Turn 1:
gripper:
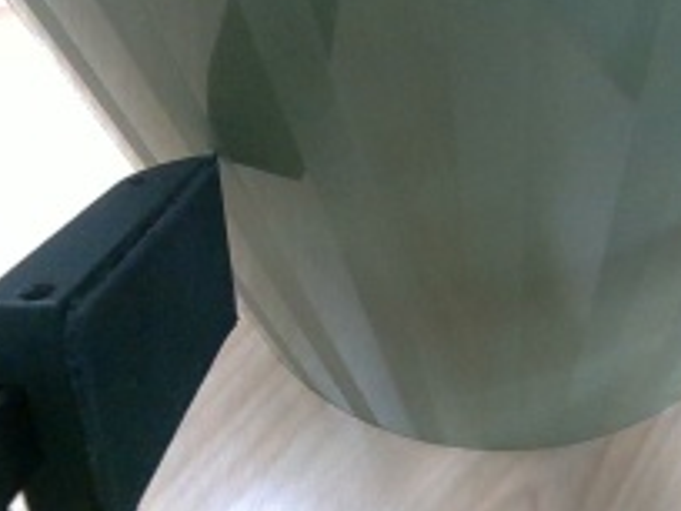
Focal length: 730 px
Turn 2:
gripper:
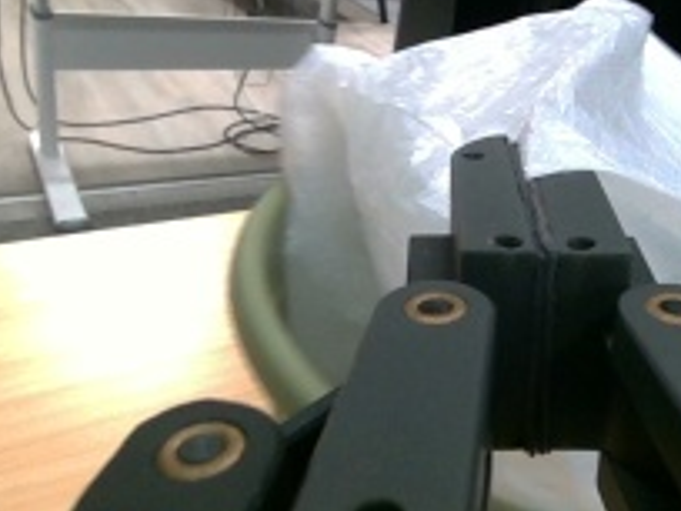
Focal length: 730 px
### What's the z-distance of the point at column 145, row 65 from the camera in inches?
75.6

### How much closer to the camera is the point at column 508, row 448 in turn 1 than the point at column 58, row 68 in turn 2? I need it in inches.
65.1

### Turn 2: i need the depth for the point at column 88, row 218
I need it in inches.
68.0

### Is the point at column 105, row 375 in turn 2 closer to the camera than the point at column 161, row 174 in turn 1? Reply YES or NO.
NO

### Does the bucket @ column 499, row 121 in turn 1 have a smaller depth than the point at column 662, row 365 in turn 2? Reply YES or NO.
NO

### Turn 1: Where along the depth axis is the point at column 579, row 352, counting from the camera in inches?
5.3

